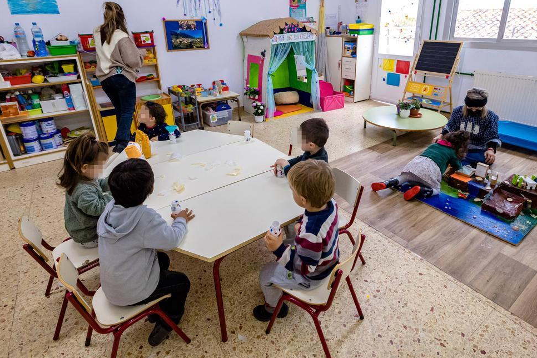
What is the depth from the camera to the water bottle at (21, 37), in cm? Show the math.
Opposite edges: (16, 22), (25, 56)
True size across the view ≈ 41.6 cm
Size in pixels = √((25 − 16)² + (56 − 22)²) = 35 px
Focal length ≈ 310 px
Depth = focal length × true size ÷ size in pixels = 310 × 41.6 ÷ 35 = 368.5 cm
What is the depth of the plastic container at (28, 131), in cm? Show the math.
Opposite edges: (27, 121), (31, 140)
True size across the view ≈ 23.2 cm
Size in pixels = √((31 − 27)² + (140 − 121)²) = 19 px
Depth = focal length × true size ÷ size in pixels = 310 × 23.2 ÷ 19 = 378.5 cm
